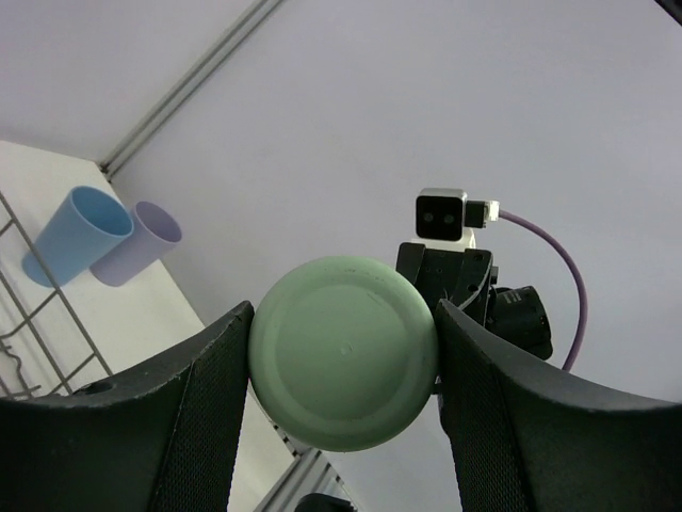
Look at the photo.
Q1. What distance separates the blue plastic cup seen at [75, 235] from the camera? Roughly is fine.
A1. Approx. 51 centimetres

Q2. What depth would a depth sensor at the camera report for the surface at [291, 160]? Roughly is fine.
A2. Approx. 81 centimetres

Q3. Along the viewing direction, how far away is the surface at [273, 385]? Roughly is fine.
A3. Approx. 12 centimetres

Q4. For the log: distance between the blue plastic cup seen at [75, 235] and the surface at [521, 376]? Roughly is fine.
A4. Approx. 57 centimetres

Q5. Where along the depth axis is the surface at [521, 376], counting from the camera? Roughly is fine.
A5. Approx. 8 centimetres

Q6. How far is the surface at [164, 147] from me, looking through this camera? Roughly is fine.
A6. Approx. 87 centimetres

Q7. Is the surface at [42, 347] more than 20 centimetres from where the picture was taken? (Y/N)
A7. Y

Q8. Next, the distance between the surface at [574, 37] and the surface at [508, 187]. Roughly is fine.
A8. Approx. 26 centimetres

